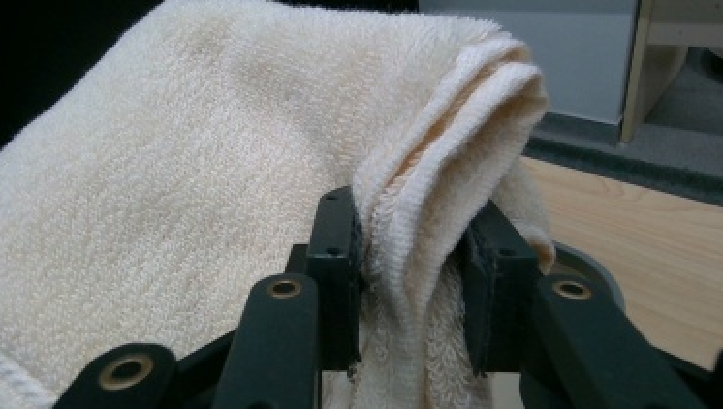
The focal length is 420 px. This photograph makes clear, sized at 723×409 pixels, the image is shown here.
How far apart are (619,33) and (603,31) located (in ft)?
0.128

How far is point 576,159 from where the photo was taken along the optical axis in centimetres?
132.7

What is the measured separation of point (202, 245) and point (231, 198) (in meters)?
0.013

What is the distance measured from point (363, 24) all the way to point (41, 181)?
0.100m

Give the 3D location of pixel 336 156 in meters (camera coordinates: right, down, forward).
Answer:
(-0.006, -0.011, 0.097)

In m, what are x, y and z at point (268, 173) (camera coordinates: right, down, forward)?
(-0.023, -0.008, 0.103)

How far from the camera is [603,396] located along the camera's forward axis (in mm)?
49

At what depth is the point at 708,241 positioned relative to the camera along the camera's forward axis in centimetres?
31.4

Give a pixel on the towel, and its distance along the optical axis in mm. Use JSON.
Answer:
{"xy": [198, 175], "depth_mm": 108}

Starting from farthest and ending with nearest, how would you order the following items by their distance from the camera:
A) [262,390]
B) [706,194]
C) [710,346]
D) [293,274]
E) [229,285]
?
1. [706,194]
2. [710,346]
3. [229,285]
4. [293,274]
5. [262,390]

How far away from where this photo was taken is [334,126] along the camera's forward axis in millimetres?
97

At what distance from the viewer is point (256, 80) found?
113mm

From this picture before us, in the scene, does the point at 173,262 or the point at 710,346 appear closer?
the point at 173,262

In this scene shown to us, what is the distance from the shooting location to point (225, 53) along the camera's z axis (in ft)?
0.394

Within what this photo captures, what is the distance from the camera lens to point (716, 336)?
261 mm

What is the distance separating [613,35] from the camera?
113.5 centimetres

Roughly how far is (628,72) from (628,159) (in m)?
0.256

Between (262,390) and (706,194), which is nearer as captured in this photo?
(262,390)
